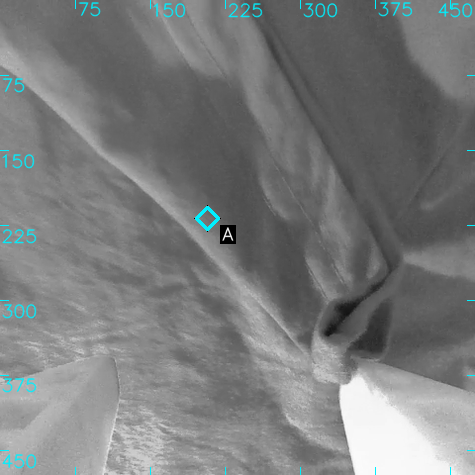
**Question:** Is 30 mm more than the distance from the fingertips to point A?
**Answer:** No

